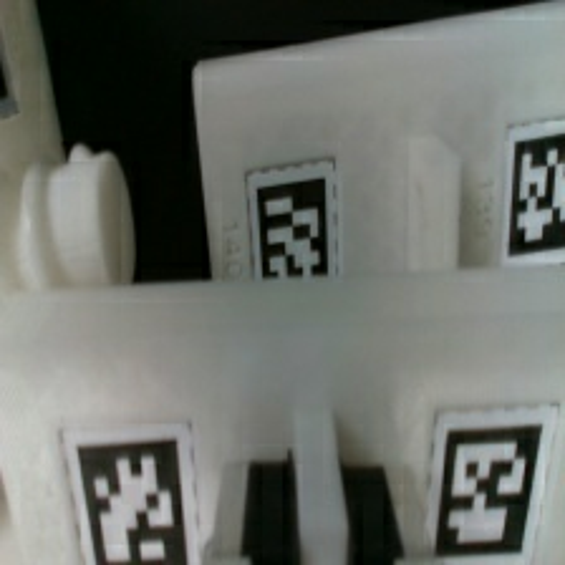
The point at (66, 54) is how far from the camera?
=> roughly 11.6 cm
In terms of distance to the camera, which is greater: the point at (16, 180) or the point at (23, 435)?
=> the point at (16, 180)
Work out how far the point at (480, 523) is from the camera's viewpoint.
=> roughly 7.9 cm
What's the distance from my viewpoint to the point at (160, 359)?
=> roughly 7.1 cm
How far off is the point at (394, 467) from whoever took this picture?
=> roughly 7.6 cm
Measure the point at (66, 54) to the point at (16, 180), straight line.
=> roughly 3.2 cm
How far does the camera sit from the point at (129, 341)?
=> roughly 7.1 cm
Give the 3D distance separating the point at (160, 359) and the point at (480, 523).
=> roughly 6.5 cm
